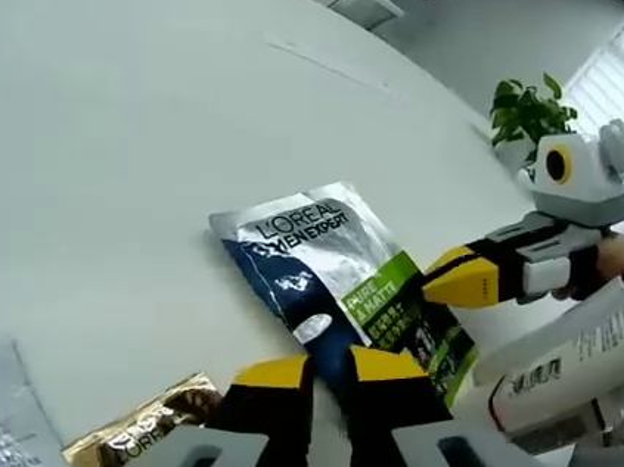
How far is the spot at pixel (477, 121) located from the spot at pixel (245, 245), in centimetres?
121.5 centimeters.
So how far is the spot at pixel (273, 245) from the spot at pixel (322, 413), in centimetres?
8.0 centimeters.
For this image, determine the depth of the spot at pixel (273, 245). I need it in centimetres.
14.8 centimeters.
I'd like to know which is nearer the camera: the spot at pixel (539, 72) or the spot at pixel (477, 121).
The spot at pixel (477, 121).
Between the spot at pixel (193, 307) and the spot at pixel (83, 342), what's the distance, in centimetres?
4.7 centimeters.
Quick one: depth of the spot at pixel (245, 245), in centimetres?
13.9 centimeters.
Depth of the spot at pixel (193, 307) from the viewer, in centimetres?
11.3 centimeters.
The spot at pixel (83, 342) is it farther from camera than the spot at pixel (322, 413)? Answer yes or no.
No.
